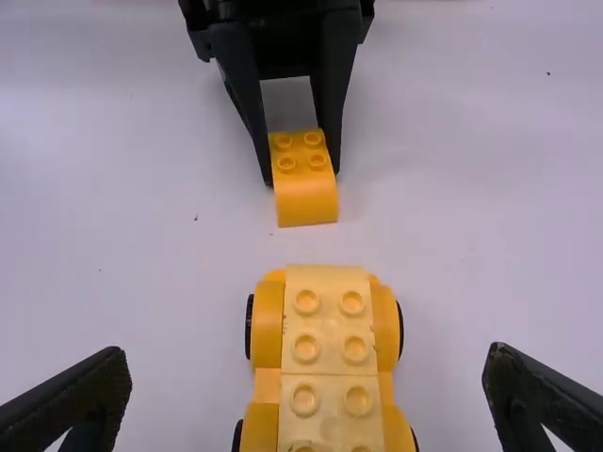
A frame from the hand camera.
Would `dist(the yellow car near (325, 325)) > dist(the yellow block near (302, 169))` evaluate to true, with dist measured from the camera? No.
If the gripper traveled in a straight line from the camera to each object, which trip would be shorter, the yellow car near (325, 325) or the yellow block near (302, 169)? The yellow car.
